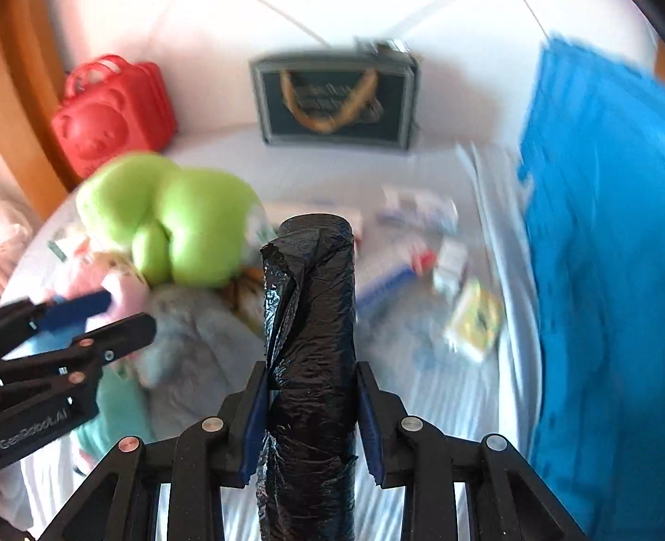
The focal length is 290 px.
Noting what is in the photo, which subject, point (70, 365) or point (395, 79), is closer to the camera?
point (70, 365)

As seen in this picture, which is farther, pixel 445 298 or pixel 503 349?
pixel 445 298

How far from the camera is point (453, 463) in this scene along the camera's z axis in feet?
0.194

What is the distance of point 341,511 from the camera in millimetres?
78

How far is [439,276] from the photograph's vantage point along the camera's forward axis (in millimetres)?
306

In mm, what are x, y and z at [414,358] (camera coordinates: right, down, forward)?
(81, 85, 266)

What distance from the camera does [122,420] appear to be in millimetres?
148

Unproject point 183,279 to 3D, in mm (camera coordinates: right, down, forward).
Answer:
(-132, 6, 231)

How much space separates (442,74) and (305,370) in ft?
2.011

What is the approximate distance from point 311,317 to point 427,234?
10.59 inches

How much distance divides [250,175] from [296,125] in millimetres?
126

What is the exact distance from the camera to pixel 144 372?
176mm

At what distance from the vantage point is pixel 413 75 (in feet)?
1.200

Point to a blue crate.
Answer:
(606,279)

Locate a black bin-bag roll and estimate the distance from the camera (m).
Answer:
[308,386], 0.095 m

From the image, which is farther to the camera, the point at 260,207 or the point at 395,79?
the point at 395,79

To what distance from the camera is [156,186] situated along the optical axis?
0.223 meters

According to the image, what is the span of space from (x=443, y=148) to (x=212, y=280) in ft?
1.630

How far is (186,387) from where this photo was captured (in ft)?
0.620
